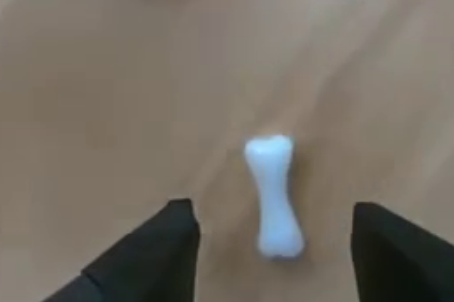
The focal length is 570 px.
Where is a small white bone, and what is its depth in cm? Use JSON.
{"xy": [272, 197], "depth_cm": 11.8}
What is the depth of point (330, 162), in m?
0.119
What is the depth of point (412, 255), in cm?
7.9
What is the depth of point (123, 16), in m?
0.109
